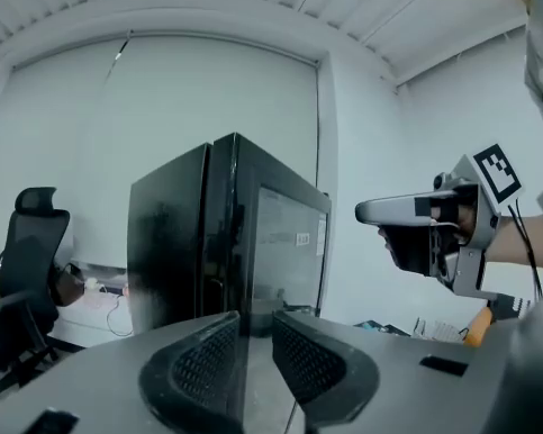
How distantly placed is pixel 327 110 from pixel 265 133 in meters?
0.565

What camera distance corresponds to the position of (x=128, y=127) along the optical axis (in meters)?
0.846

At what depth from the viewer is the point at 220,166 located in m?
0.157

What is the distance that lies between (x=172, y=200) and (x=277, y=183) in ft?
0.459

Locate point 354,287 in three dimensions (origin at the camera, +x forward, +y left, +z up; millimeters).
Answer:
(1177, -641, -525)

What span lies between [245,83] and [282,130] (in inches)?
18.88

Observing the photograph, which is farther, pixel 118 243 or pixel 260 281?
pixel 118 243

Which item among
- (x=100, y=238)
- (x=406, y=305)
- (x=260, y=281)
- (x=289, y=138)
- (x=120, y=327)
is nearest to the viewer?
(x=260, y=281)

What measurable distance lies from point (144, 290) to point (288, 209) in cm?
31.5

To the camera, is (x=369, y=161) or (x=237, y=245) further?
(x=369, y=161)

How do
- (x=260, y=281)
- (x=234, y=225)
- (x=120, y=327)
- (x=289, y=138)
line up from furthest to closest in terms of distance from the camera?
(x=289, y=138) > (x=120, y=327) > (x=260, y=281) > (x=234, y=225)

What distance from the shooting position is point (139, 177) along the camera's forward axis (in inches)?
34.87

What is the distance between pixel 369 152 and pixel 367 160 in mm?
85

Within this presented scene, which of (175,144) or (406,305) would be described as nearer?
(175,144)

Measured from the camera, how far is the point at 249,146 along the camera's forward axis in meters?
0.163

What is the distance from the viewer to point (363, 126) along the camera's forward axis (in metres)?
1.272

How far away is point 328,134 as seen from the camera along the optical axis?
4.070 ft

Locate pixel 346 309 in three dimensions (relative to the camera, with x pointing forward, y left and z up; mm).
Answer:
(1154, -590, -701)

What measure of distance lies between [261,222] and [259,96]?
135.8cm

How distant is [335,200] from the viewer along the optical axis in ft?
3.741

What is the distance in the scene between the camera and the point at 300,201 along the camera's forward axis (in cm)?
27.7

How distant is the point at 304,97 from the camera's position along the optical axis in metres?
1.304

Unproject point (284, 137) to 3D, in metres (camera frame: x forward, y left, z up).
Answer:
(1.233, -0.108, 0.600)
